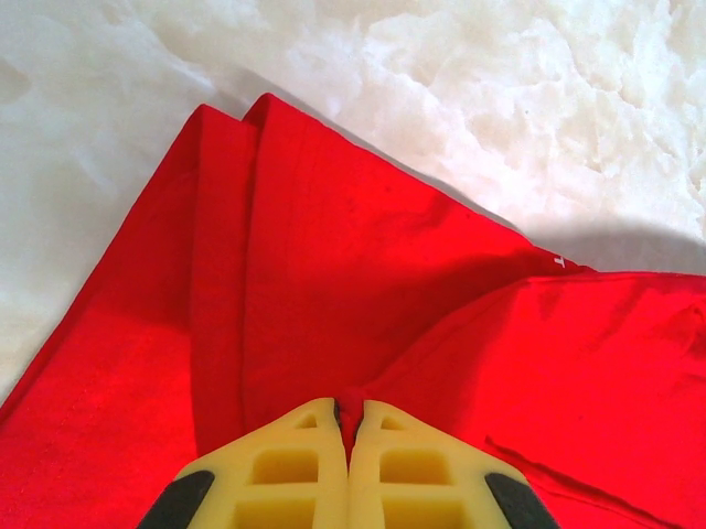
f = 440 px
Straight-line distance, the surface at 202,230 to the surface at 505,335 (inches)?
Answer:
~5 inches.
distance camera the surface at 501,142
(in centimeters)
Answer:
~20 centimeters.
